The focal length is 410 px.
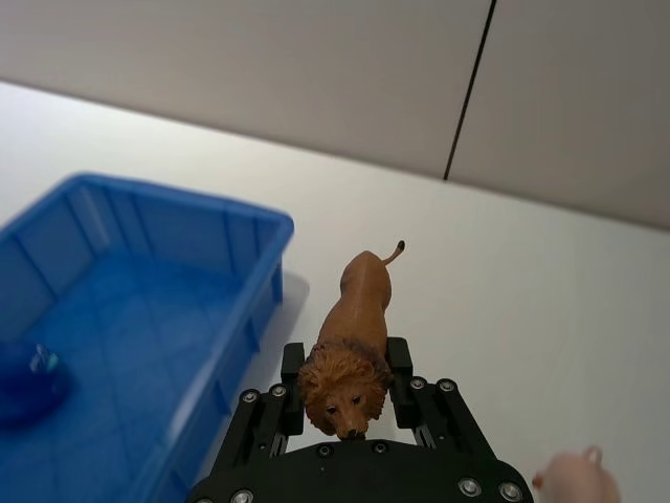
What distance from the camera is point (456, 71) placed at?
387mm

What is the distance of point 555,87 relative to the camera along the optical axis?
370mm

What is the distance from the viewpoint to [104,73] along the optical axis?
51.2cm

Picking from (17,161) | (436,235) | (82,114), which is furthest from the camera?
(82,114)

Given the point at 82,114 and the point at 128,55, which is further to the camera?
the point at 82,114

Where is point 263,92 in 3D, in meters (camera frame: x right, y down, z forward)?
(-0.078, -0.179, 0.463)

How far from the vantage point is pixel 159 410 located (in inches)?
10.00

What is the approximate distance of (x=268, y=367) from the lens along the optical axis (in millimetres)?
283

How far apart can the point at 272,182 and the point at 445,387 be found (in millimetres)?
334

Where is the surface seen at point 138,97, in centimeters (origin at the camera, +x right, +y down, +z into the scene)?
(-24.7, -19.6, 52.1)

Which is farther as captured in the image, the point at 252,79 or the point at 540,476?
the point at 252,79

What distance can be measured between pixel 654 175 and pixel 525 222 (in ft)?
0.413

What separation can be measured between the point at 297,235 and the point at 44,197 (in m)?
0.197

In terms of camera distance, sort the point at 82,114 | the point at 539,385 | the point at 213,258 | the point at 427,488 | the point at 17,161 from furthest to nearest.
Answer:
1. the point at 82,114
2. the point at 17,161
3. the point at 213,258
4. the point at 539,385
5. the point at 427,488

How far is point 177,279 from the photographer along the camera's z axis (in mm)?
330

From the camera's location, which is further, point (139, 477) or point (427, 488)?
point (139, 477)

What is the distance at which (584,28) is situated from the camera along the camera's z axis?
335 millimetres

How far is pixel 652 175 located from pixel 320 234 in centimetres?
32.3

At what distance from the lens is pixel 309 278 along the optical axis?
1.130 ft

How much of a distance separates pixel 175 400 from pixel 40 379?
76mm

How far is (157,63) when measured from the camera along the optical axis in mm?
479

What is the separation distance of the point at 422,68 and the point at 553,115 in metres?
0.131

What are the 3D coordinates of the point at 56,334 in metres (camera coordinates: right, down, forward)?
(-0.196, 0.059, 0.289)
